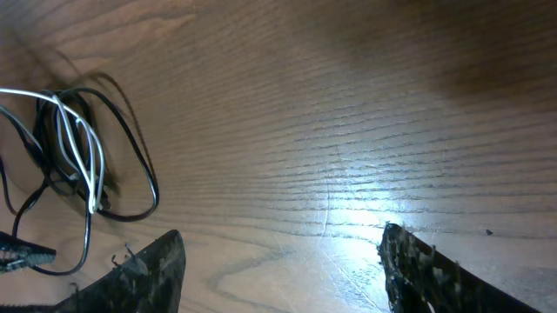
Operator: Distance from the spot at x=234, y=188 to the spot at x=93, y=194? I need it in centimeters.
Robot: Around 18.3cm, point to point.
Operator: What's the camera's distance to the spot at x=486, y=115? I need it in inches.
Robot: It's about 5.3in away.
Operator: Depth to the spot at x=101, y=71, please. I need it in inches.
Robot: Around 10.1in.
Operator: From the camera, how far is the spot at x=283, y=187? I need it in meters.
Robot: Depth: 0.201m.
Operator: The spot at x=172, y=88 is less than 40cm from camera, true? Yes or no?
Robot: Yes
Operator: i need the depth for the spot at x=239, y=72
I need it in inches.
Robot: 7.5in, roughly.
